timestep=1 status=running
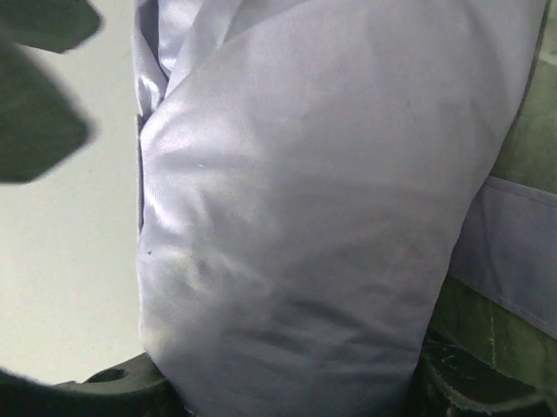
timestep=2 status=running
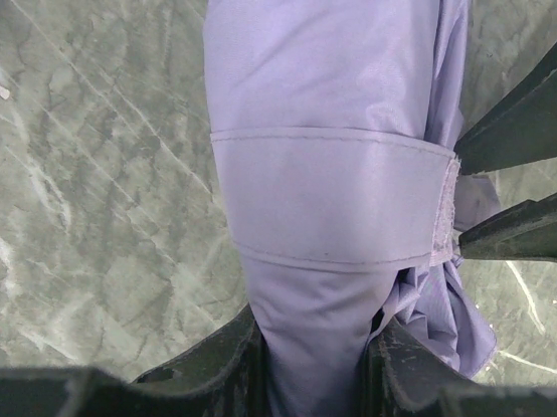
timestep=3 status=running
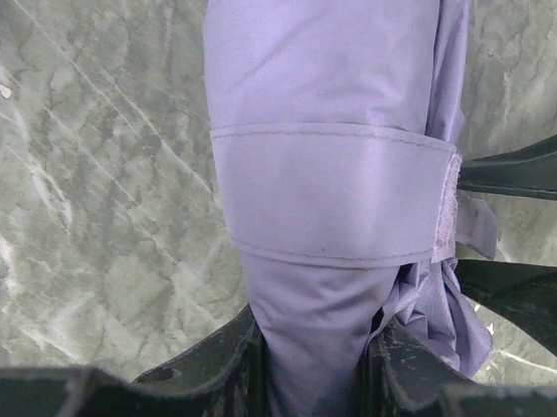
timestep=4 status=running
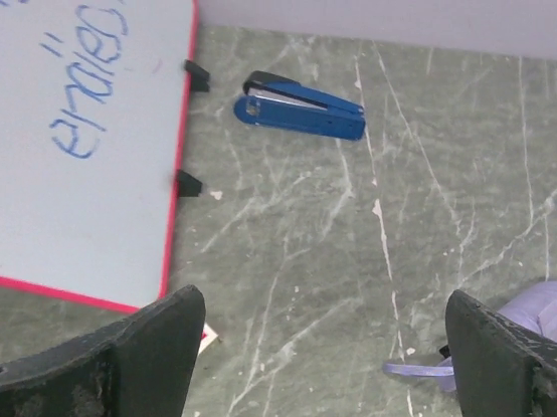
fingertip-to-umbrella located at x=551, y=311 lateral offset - 20.3 centimeters right.
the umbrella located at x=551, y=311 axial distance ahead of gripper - 13.0 centimeters.
